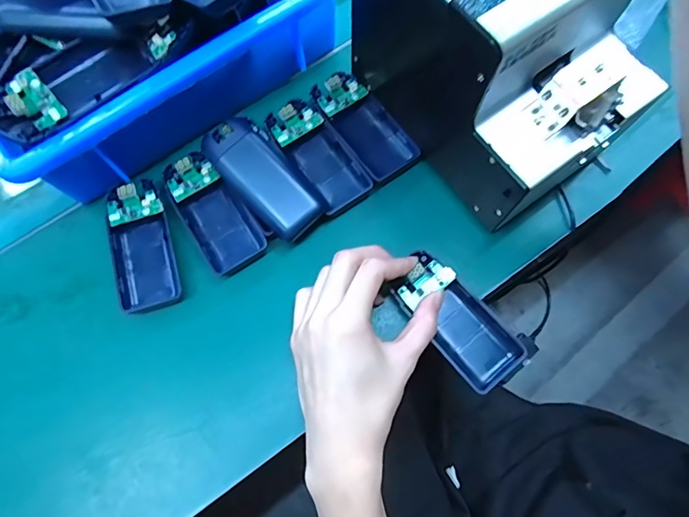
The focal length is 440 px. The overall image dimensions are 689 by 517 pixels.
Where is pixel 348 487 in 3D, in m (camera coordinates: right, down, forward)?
(0.002, 0.134, 0.256)

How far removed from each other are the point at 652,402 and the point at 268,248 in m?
1.039

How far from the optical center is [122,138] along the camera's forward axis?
0.358 m

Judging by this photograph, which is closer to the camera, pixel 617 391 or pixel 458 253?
pixel 458 253

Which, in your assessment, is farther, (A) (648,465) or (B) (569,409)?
(B) (569,409)

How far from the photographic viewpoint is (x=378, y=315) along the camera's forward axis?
324mm

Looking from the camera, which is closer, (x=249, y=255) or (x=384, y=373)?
(x=384, y=373)

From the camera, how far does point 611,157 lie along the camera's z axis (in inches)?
13.92

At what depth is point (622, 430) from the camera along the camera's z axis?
1.463ft

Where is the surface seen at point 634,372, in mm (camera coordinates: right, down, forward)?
(661, 261, 1003)

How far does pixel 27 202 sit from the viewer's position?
0.374 m

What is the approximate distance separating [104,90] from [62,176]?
75 mm

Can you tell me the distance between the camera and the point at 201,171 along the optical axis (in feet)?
1.125

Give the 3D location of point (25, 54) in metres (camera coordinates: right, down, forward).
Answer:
(-0.224, -0.143, 0.308)

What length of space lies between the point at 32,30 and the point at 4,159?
9.0 cm

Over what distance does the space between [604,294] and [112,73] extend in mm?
1143

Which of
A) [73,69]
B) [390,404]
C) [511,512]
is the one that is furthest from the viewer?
[511,512]

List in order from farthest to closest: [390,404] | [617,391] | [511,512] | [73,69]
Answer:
[617,391]
[511,512]
[73,69]
[390,404]

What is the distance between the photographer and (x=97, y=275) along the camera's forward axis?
342mm

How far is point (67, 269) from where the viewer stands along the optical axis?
0.344 m

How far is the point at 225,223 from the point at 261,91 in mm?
123

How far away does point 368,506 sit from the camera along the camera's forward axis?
0.839 feet

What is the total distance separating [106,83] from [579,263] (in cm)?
110.2
